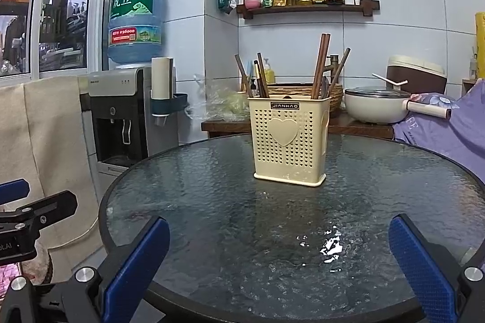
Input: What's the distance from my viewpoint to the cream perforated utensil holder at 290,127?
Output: 47.3 centimeters
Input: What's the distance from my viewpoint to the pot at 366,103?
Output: 99.4 centimeters
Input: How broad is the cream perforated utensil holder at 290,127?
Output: 13.5 centimeters
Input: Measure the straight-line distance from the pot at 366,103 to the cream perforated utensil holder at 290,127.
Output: 61.8 centimeters
